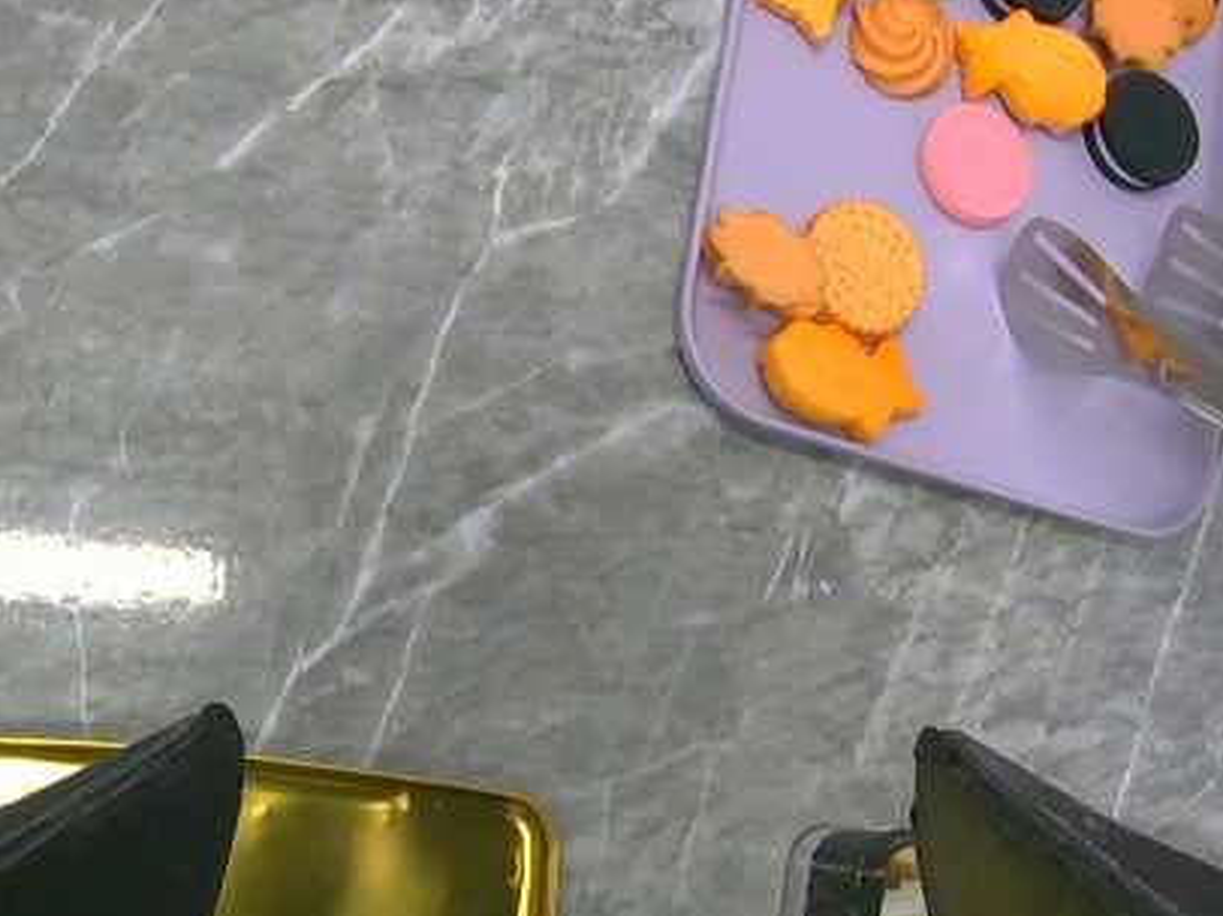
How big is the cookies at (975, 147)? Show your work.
True size: about 4.8 cm
Endpoints: (975, 103), (975, 227)
Size in pixels = 227 - 103 = 124 px
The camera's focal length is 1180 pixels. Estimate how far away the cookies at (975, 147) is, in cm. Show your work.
Distance from the camera = focal length * true size / size in pixels = 1180 * 4.8 / 124 = 45.7 cm
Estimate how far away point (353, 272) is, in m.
0.36
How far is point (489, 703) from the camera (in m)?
0.36
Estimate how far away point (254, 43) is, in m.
0.35
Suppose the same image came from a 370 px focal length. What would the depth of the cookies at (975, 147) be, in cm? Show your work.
Distance from the camera = focal length * true size / size in pixels = 370 * 4.8 / 124 = 14.3 cm
